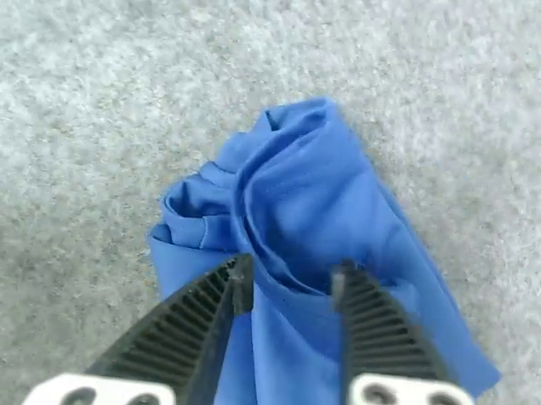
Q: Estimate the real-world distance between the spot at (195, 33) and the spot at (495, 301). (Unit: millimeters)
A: ~204 mm
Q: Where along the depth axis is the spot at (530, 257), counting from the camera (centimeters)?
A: ~20.3 cm
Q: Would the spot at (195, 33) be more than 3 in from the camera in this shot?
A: yes
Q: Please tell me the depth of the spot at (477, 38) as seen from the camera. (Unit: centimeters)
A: ~19.2 cm
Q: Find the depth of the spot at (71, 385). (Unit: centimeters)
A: ~7.2 cm
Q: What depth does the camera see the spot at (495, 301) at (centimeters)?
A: ~20.2 cm
